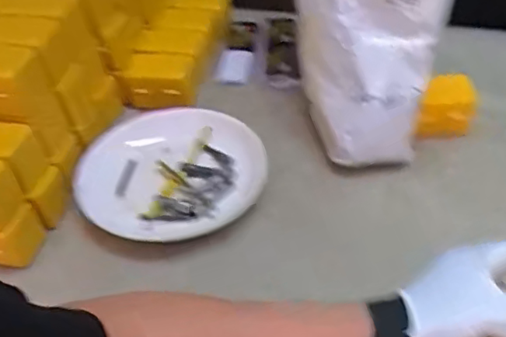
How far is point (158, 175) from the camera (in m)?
0.63
